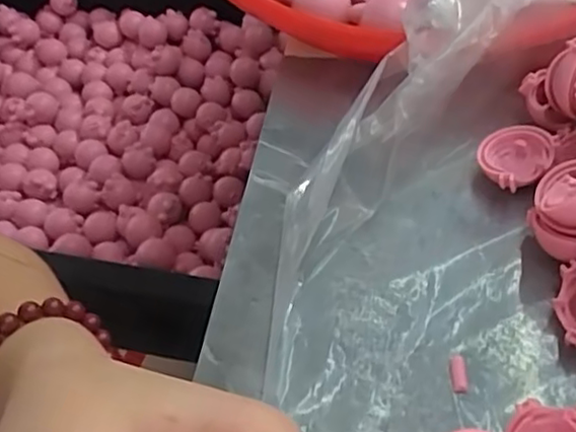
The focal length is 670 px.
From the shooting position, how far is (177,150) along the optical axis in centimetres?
64.4

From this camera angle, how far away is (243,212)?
27.2 cm

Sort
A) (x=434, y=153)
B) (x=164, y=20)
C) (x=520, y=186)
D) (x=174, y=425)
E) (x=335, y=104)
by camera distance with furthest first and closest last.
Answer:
(x=164, y=20)
(x=335, y=104)
(x=434, y=153)
(x=520, y=186)
(x=174, y=425)

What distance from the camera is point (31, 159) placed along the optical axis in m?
0.65

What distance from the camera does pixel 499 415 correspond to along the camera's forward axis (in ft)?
0.69

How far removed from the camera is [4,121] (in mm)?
675

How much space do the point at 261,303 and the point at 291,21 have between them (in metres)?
0.14

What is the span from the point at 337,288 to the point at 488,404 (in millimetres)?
66

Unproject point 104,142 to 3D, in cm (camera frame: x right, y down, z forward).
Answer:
(-17.0, -6.9, 64.0)

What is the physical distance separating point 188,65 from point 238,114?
0.08 metres

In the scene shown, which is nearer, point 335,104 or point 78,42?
point 335,104

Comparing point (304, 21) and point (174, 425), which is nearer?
point (174, 425)

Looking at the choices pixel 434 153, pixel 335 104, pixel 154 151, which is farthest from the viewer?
pixel 154 151

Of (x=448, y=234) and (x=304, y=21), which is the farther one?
(x=304, y=21)

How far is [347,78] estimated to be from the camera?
0.32 metres

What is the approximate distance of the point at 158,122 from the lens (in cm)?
65.2

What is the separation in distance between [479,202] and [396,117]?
5.2 cm

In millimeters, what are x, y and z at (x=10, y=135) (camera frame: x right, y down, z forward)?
(-265, -78, 668)

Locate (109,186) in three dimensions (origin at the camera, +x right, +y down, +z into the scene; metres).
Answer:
(-0.155, -0.027, 0.601)

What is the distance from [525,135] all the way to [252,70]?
1.431ft

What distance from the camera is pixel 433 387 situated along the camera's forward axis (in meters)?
0.22

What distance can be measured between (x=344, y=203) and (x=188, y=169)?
369 millimetres

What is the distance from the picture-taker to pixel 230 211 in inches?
22.44
